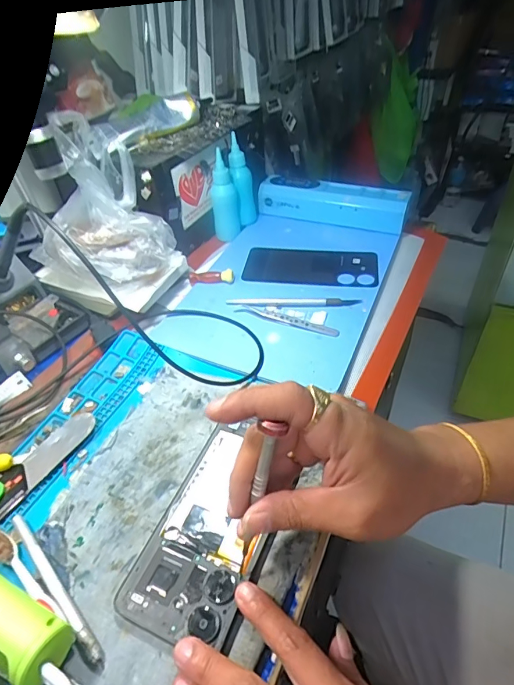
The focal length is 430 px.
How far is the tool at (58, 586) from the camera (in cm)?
28.5
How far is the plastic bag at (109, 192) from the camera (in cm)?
47.8
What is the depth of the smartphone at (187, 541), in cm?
30.9
